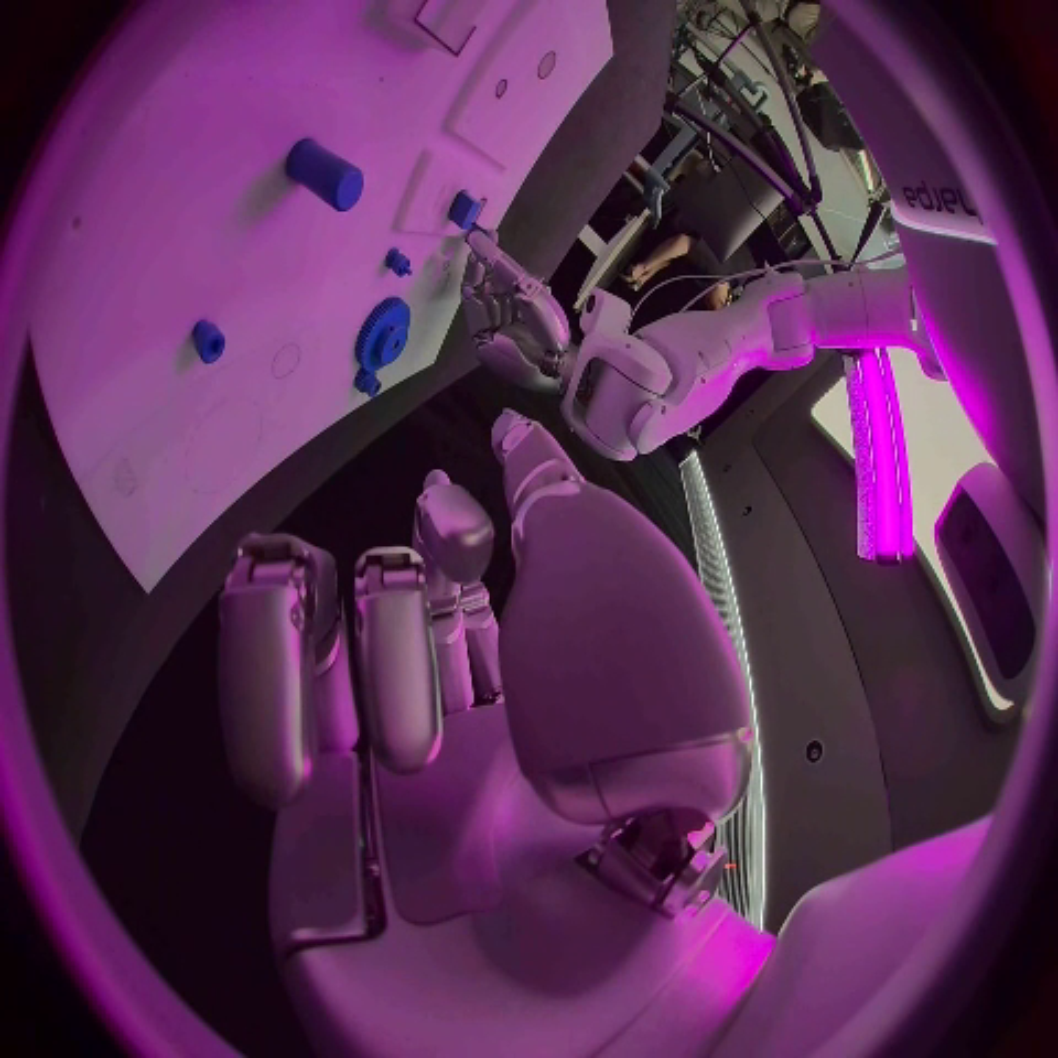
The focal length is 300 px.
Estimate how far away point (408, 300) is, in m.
0.237
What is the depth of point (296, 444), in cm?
21.5
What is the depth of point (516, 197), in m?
0.254
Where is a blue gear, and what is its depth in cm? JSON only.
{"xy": [386, 336], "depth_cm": 21.8}
